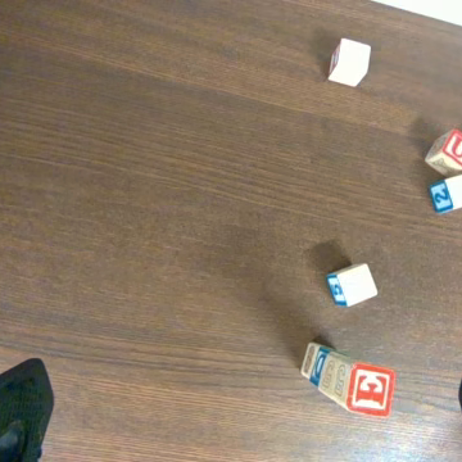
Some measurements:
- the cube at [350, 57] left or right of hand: Right.
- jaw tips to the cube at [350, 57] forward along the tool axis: 14.5 in.
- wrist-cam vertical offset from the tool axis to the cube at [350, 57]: Up: 1.8 in.
